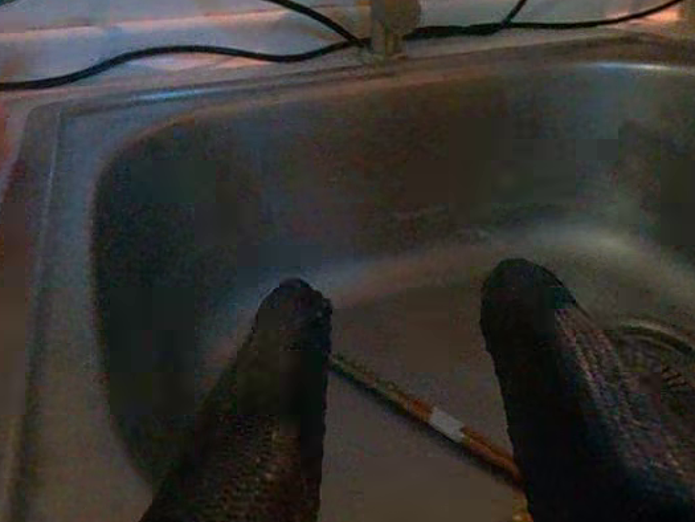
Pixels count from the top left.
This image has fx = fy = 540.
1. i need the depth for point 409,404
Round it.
14 inches
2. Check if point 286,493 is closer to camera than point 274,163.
yes
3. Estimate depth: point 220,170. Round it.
14 inches
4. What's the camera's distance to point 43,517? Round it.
4 inches
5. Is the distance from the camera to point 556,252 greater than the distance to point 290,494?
yes
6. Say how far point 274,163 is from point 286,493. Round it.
14 inches
